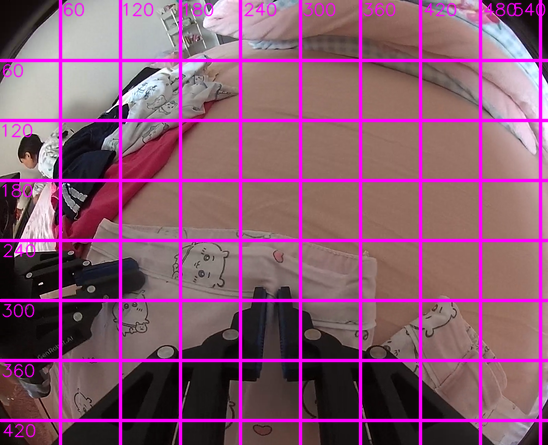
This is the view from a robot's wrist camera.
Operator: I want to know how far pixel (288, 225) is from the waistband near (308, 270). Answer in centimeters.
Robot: about 3.9 cm
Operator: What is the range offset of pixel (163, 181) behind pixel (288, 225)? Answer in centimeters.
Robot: about 5.5 cm
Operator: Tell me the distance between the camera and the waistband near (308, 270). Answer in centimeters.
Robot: about 12.4 cm
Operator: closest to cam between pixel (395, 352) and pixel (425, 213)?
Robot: pixel (395, 352)
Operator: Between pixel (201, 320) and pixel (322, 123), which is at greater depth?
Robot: pixel (322, 123)
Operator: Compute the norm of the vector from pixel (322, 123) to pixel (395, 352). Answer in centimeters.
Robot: about 22.3 cm
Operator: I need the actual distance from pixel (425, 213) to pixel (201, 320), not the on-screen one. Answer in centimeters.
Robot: about 17.8 cm
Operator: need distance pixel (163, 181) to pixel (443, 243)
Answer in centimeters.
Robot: about 26.9 cm
